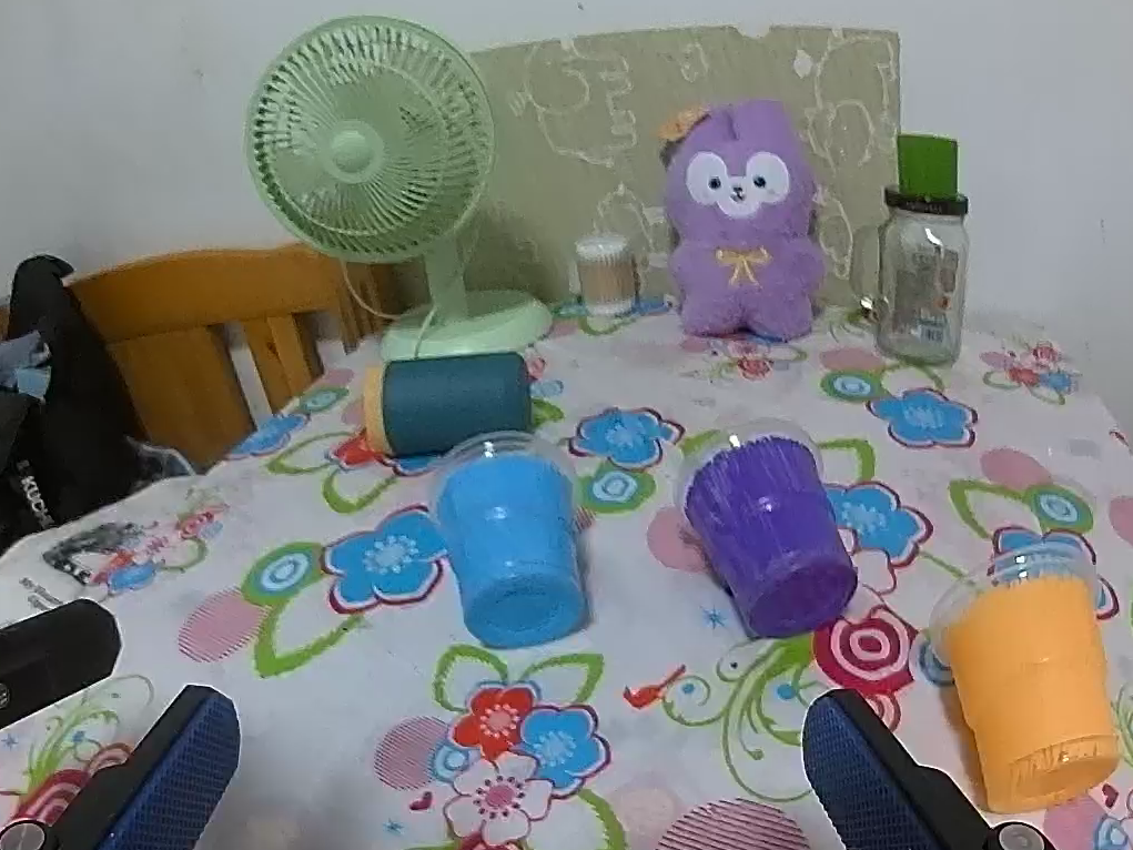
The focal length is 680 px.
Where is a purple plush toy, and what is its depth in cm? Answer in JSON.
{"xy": [744, 192], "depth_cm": 52.0}
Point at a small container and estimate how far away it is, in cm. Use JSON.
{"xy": [756, 503], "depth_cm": 28.0}
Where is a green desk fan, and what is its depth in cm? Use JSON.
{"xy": [367, 122], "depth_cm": 45.9}
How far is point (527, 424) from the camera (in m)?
0.46
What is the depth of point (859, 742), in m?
0.09
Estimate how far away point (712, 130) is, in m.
0.54
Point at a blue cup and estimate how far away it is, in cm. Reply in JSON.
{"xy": [503, 507], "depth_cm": 30.5}
